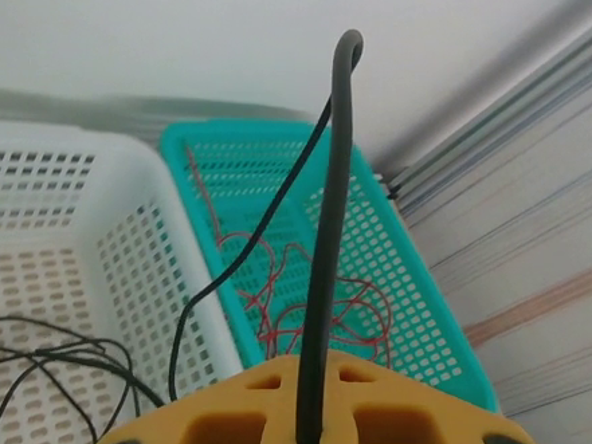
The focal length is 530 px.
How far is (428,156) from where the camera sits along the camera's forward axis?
32.41 inches

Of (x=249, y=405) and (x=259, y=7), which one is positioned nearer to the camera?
(x=249, y=405)

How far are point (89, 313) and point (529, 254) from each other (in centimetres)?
58.3

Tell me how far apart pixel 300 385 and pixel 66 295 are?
1.306ft

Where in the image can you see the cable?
(332,215)

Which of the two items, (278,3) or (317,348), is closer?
(317,348)

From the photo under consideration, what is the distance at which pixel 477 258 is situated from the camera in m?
0.790

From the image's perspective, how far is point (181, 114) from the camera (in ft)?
1.799

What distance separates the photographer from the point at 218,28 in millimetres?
452

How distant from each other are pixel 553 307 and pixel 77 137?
25.12 inches

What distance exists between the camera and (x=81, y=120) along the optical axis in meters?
0.494

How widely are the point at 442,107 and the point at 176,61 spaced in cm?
46.7

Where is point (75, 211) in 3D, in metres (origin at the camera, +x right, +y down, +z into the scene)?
(-0.181, -0.009, 0.431)

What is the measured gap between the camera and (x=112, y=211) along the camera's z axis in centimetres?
42.9

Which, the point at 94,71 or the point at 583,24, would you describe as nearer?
the point at 94,71

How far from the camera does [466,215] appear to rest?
31.36 inches

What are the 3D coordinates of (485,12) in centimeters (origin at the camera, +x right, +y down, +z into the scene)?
(22.4, -24.8, 59.9)

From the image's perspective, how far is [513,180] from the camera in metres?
0.740
